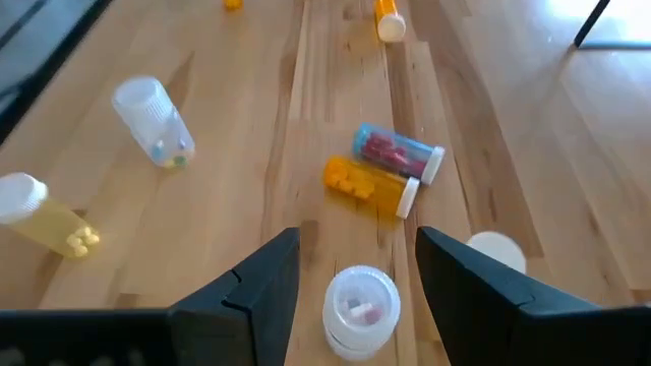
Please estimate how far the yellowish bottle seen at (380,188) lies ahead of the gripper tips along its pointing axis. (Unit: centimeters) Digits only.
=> 10.6
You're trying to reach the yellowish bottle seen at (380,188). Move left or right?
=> right
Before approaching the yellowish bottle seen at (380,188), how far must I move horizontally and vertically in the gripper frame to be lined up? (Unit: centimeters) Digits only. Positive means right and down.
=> 2.1, 2.4
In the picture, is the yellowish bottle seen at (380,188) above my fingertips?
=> yes
